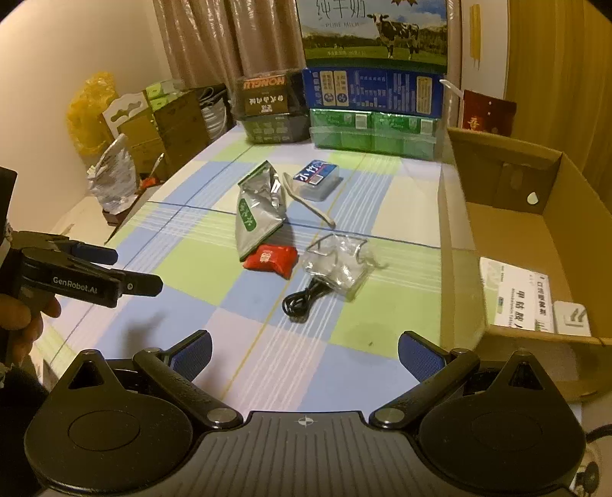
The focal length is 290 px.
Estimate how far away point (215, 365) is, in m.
0.282
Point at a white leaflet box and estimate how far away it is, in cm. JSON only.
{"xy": [516, 294], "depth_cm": 22.3}
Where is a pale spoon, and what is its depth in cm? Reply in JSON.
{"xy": [309, 205], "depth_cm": 44.3}
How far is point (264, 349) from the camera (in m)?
0.291
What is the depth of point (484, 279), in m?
0.245
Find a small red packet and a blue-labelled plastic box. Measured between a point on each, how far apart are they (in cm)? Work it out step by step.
Small red packet: at (272, 258), depth ≈ 35.9 cm
Blue-labelled plastic box: at (316, 180), depth ≈ 44.9 cm
Difference across the image ≈ 14.2 cm
Depth difference = 44.9 − 35.9 = 9.0 cm
Distance = √(difference across the image² + depth difference²) = √(14.2² + 9.0²) = 16.8 cm
